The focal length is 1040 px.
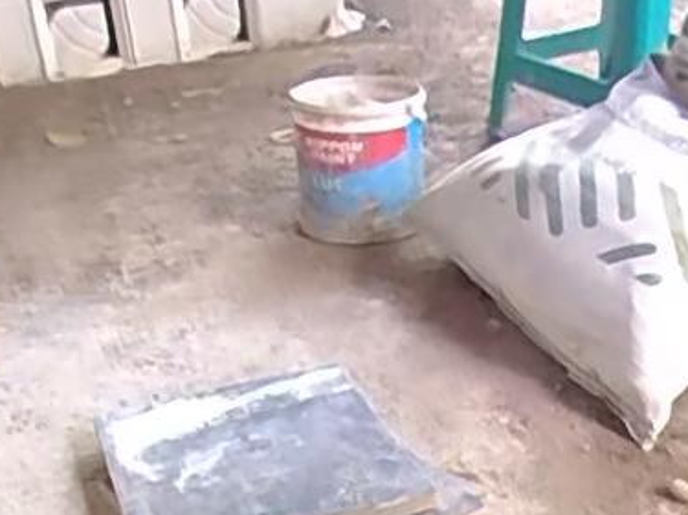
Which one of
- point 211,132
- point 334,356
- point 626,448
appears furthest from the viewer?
point 211,132

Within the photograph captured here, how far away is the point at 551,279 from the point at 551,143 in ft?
0.637

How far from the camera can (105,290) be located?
1.293 m

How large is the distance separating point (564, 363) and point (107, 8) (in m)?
1.425

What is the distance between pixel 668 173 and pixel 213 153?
90.1 cm

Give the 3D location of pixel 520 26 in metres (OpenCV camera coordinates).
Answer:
(0.310, -0.406, 1.836)

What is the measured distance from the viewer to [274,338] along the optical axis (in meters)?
1.165

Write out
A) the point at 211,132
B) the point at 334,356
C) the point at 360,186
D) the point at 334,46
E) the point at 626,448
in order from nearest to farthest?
the point at 626,448
the point at 334,356
the point at 360,186
the point at 211,132
the point at 334,46

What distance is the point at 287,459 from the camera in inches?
36.44

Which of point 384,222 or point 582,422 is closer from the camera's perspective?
point 582,422

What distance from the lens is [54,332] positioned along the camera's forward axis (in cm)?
118.0

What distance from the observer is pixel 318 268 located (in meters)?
1.358

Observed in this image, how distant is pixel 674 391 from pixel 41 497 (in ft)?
1.946

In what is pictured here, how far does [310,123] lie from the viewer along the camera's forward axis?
1.356 meters

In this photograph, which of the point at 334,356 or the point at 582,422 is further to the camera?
the point at 334,356

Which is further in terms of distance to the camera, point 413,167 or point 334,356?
point 413,167

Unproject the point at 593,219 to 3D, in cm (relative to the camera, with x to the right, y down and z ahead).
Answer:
(25.3, -3.9, 104.6)

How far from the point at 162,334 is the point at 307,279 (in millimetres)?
220

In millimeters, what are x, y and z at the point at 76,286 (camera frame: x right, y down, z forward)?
(-328, 37, 1305)

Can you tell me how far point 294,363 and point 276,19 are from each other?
1691mm

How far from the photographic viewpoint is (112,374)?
1118 mm

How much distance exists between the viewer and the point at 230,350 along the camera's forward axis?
3.760 ft

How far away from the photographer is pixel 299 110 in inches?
53.10
